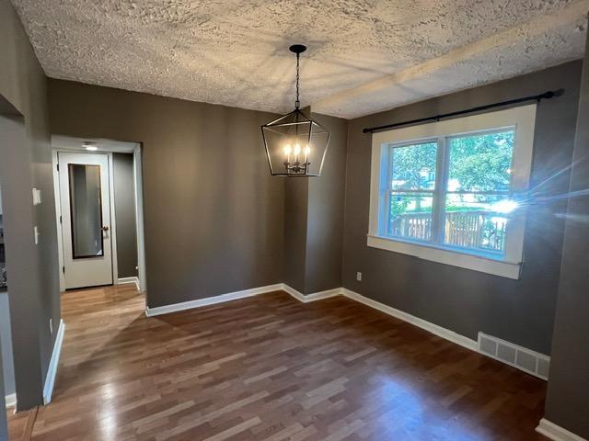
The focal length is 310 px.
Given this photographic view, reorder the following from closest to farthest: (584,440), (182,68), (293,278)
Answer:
1. (584,440)
2. (182,68)
3. (293,278)

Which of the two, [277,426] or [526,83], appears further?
[526,83]

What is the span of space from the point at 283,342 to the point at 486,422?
1764 mm

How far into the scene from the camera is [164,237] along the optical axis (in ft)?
12.1

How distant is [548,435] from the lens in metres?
1.96

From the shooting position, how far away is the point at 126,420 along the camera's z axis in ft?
6.72

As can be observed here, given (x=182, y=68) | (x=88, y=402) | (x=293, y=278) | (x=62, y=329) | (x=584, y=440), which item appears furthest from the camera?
(x=293, y=278)

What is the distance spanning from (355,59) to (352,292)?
304 centimetres

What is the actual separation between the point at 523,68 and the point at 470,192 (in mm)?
1117

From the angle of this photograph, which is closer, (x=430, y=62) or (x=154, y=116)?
(x=430, y=62)

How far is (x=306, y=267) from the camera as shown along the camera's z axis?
13.8 ft

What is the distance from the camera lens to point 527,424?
206 centimetres

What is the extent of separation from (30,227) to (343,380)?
255 cm

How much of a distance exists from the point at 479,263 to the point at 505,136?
3.93 feet

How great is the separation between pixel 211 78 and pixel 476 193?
2.84m

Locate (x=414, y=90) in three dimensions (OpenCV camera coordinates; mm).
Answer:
(1199, -1300, 3049)

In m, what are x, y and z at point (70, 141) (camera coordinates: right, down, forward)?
(-2.66, -0.93, 3.62)

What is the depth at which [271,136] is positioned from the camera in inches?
173

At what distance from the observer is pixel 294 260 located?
440 cm

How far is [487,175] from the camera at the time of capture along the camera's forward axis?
293 centimetres

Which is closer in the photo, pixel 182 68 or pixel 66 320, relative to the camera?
pixel 182 68

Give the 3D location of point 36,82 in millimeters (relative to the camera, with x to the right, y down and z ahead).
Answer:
(-2037, -1093, 2410)

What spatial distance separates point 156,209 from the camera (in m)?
3.63
